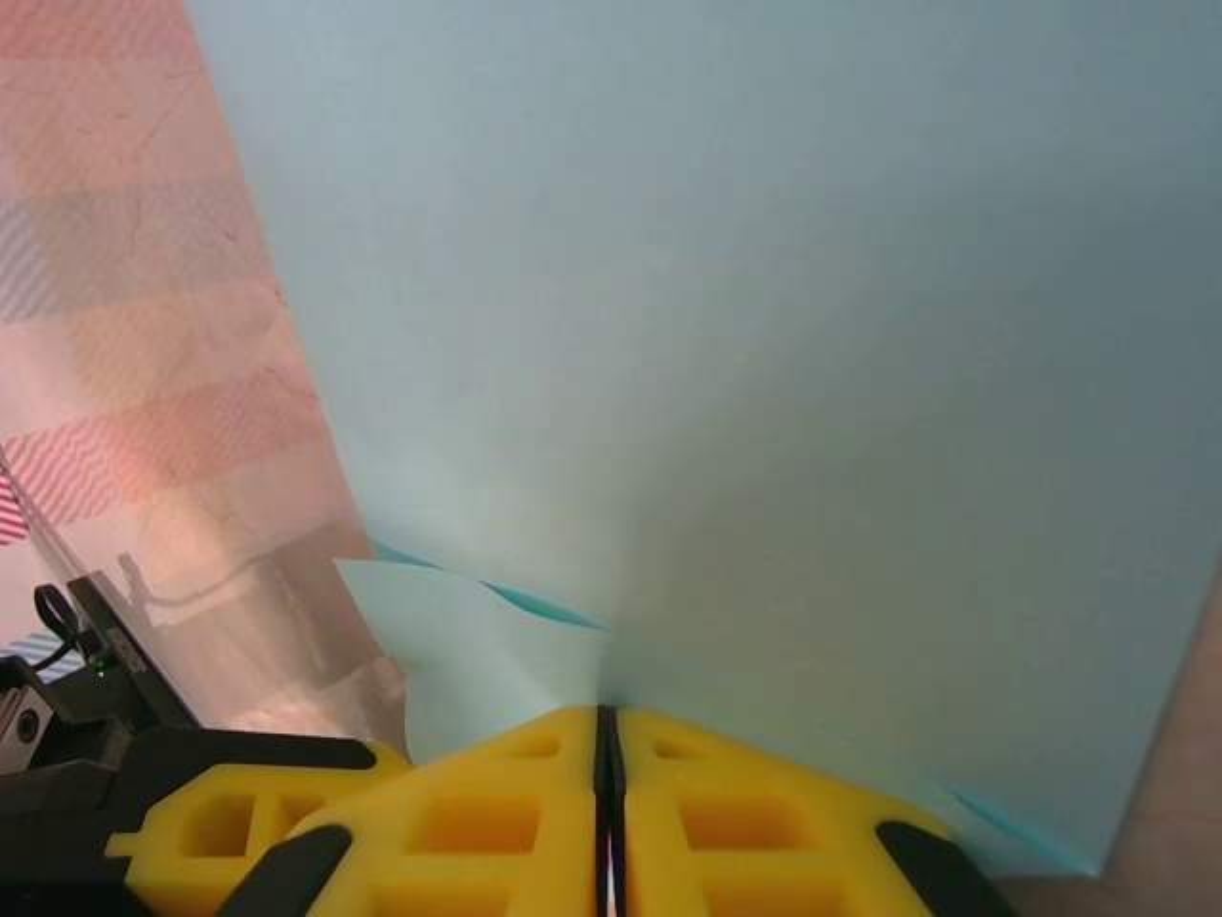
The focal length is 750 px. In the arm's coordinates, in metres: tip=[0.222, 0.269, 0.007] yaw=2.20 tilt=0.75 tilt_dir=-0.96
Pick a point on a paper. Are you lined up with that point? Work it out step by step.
Paper: at (778, 339)
Where the gripper would land if lowered vertically: (623, 736)
Offset right in the image ≈ 0.017 m
Offset up in the image ≈ 0.054 m
Image right, in the arm's axes = (cos(yaw), sin(yaw)) = (cos(2.20), sin(2.20)) = (-0.589, 0.808)
Image up, in the arm's axes = (-sin(yaw), cos(yaw)) = (-0.808, -0.589)
Move = offset right × image right + offset up × image up = 0.017 × (-0.589, 0.808) + 0.054 × (-0.808, -0.589) = (-0.054, -0.018) m
Goal = tip + move = (0.222, 0.269) + (-0.054, -0.018) = (0.168, 0.251) m
Length of the move = √((-0.054)² + (-0.018)²) = 0.057 m
Lined up (within 0.02 m)? 0.057 ≥ 0.02, so no
